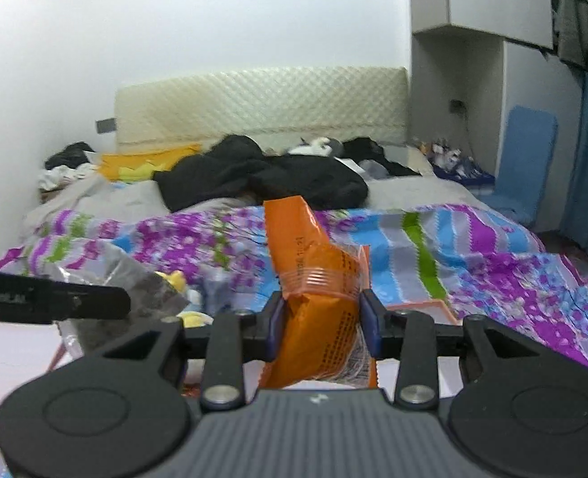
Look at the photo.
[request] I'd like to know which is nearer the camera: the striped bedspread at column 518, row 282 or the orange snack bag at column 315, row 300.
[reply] Pretty sure it's the orange snack bag.
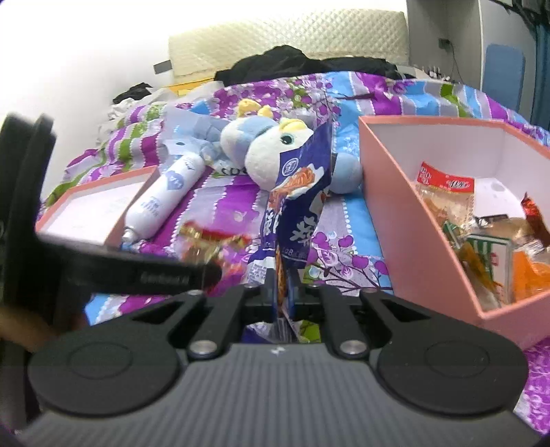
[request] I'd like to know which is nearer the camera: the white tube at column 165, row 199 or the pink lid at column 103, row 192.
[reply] Pretty sure it's the white tube.
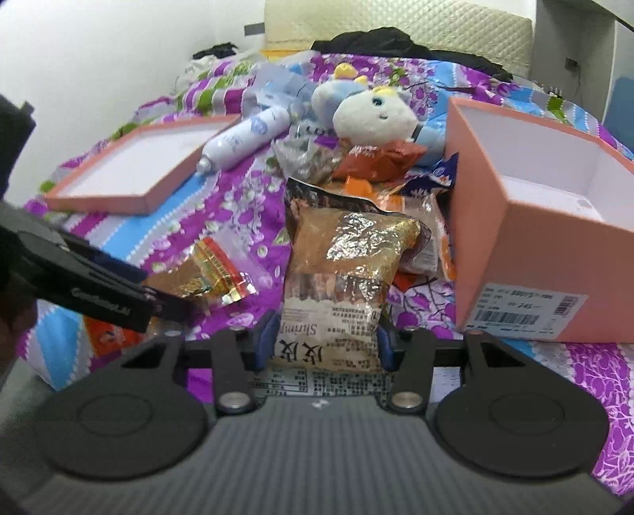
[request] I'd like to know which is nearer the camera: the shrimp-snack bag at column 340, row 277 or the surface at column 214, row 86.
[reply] Pretty sure it's the shrimp-snack bag at column 340, row 277.
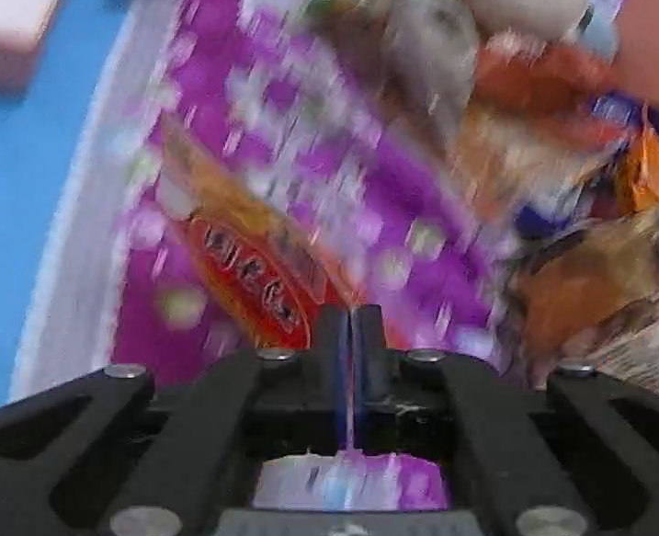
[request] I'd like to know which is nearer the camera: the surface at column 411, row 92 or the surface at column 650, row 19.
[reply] Pretty sure it's the surface at column 411, row 92.
